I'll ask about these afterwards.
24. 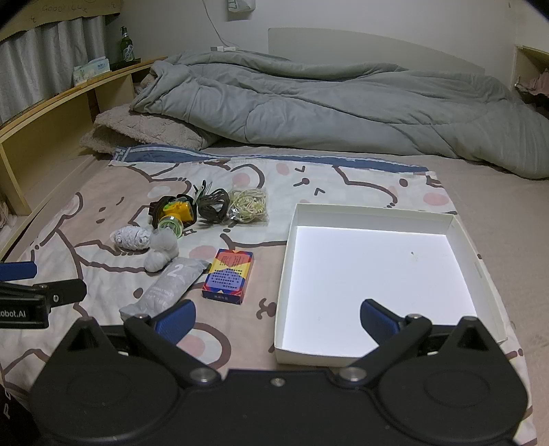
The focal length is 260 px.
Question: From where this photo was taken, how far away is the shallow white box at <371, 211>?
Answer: 43.8 centimetres

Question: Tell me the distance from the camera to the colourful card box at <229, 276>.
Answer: 36.9 centimetres

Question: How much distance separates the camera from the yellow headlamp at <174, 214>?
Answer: 47.3 centimetres

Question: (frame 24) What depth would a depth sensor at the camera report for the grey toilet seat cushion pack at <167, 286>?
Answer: 34.4 centimetres

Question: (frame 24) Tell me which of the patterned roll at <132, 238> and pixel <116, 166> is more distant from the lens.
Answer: pixel <116, 166>

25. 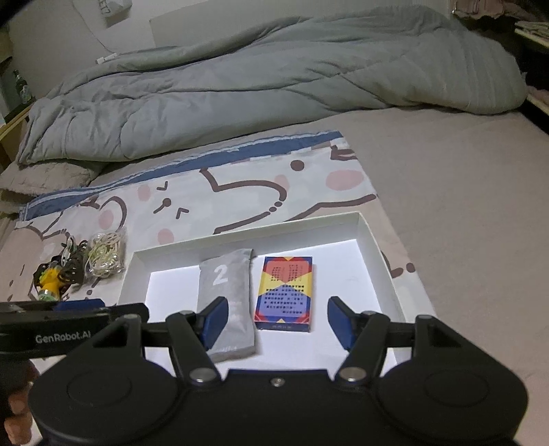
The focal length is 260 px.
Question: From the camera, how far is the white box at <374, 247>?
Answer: 27.7 centimetres

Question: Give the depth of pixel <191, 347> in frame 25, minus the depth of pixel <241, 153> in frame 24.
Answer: -68.9 centimetres

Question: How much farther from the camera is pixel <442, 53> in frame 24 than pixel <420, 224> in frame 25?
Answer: 47.2 centimetres

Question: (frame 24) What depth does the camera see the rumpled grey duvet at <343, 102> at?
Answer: 72.2 centimetres

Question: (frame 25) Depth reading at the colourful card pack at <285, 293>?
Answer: 27.9 centimetres

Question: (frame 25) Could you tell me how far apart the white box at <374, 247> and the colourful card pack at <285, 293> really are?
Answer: 11.3 centimetres

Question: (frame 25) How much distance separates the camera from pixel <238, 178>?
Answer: 44.1 centimetres

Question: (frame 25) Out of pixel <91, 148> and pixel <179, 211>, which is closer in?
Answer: pixel <179, 211>

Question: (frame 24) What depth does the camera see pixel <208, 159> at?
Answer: 69.8 centimetres

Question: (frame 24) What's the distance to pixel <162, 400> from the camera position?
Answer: 4.3 centimetres

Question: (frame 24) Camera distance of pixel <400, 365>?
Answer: 5.5 centimetres

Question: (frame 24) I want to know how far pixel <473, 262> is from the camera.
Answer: 33.7 centimetres

